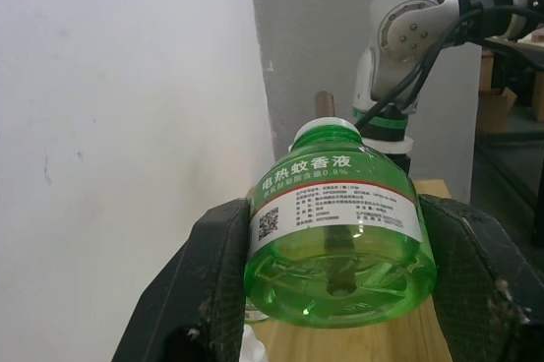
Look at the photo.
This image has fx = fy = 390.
<question>Relative to the camera, where is the bottle? Axes are x forward, y left, z up; units are cm.</question>
<answer>(7.2, -0.7, -1.5)</answer>
